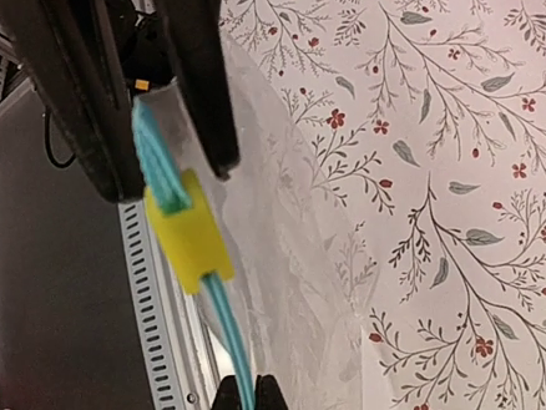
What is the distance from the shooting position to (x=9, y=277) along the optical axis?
56.4cm

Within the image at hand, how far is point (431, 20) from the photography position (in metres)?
0.382

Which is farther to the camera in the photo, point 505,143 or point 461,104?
point 461,104

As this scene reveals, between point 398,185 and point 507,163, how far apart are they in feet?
0.327

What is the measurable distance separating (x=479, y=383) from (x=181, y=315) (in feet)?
0.947

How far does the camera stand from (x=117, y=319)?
45.4 cm

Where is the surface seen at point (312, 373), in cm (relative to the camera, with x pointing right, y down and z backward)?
(3.4, 14.3, -34.3)

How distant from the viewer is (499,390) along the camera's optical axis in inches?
11.24

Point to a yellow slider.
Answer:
[188,232]

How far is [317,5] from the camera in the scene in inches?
17.47

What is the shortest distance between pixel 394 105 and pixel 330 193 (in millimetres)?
103

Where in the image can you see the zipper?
[229,332]

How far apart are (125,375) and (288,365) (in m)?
0.203

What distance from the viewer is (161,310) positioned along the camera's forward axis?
1.415 feet

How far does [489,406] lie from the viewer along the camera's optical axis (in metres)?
0.285

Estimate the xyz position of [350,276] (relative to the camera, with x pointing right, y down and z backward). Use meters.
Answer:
(0.067, 0.062, -0.362)

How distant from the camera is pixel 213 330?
0.399m

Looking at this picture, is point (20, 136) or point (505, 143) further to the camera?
point (20, 136)

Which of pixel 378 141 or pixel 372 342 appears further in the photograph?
pixel 378 141
